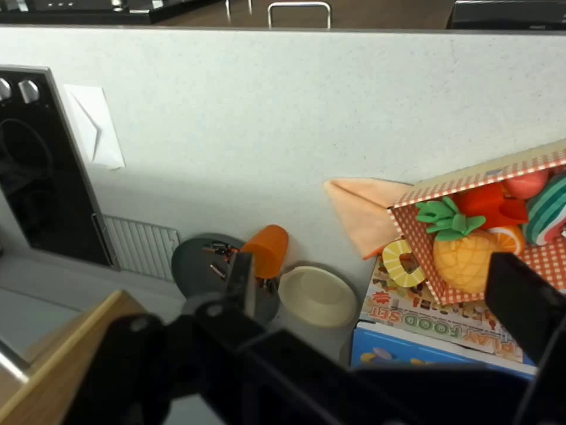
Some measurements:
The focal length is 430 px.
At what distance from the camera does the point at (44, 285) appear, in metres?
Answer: 1.155 m.
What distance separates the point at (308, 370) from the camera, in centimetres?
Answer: 8.6 cm.
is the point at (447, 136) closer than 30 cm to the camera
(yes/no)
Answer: No.
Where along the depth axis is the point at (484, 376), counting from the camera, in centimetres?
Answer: 9.3 cm.
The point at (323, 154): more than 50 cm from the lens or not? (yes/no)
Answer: Yes.
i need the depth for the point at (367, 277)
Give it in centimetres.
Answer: 80.0 cm.
